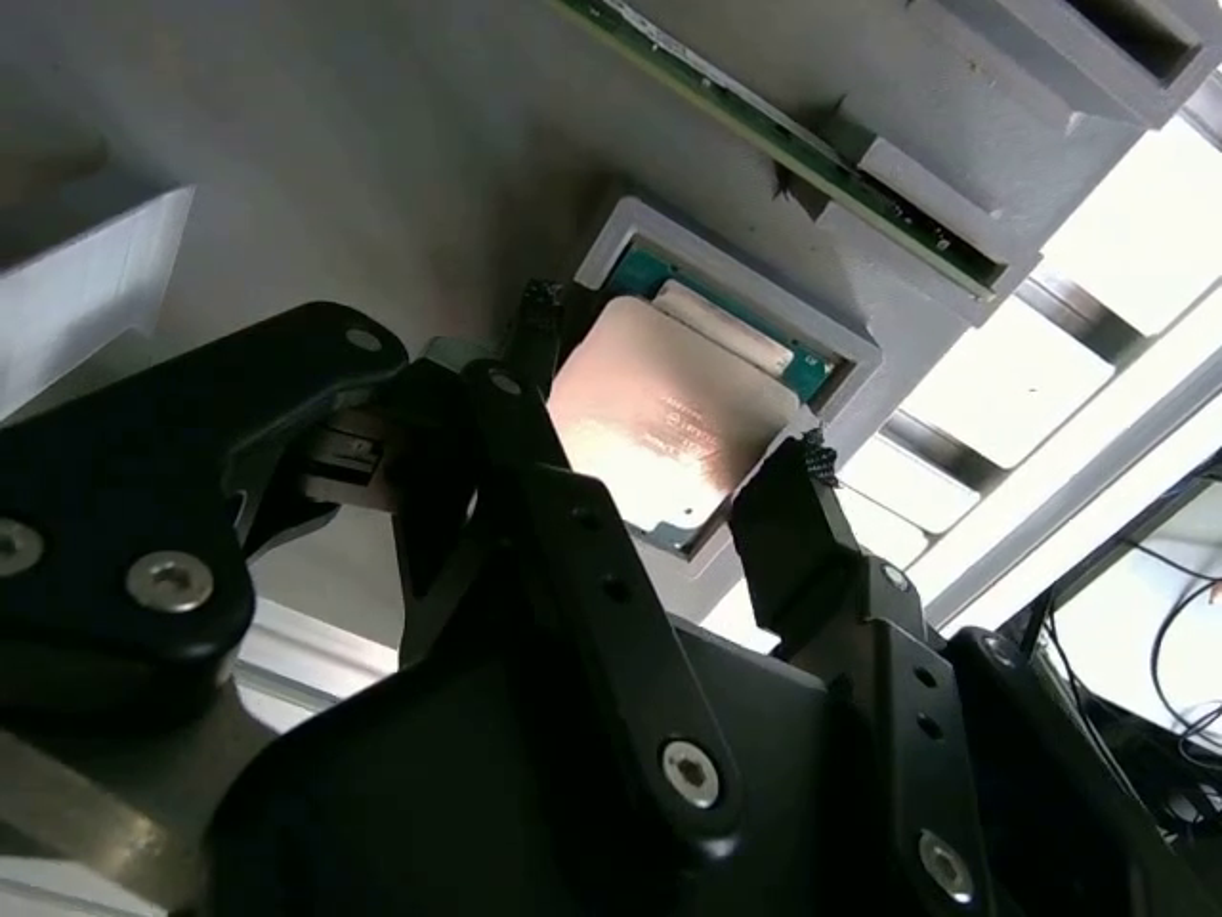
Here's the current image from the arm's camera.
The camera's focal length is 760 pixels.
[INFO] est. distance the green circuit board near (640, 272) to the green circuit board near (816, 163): 0.034 m.
